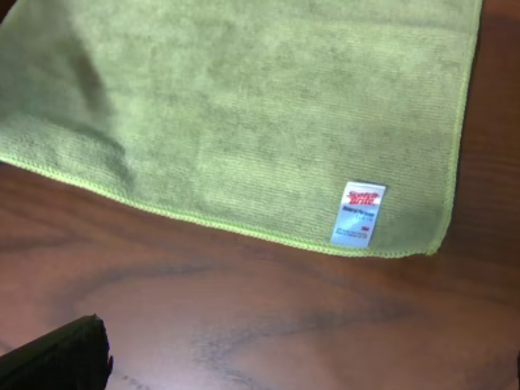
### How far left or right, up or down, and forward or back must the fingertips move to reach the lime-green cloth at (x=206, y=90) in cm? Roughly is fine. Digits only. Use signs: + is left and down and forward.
(7, -2, 19)

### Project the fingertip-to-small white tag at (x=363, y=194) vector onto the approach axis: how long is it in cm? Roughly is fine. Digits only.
14

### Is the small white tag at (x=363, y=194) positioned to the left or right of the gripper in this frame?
right

